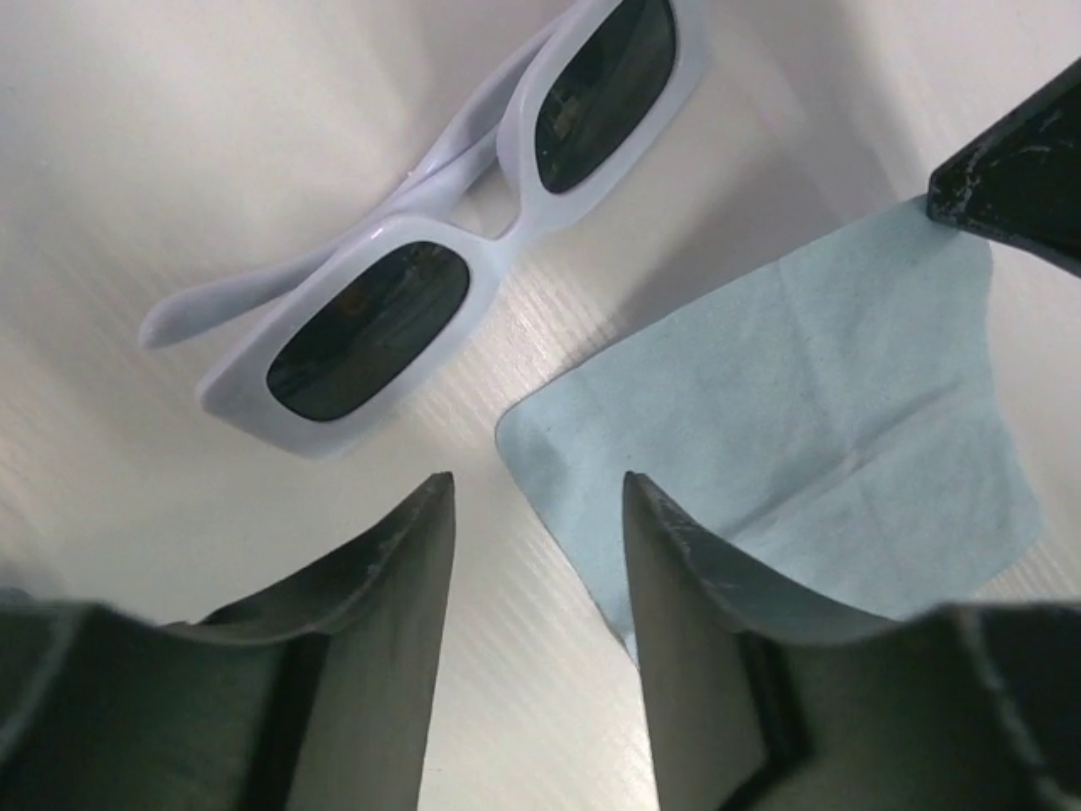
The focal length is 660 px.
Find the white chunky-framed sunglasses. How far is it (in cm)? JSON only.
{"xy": [458, 237], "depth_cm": 13.9}
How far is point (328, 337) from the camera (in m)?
0.136
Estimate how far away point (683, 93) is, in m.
0.166
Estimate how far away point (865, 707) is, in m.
0.046
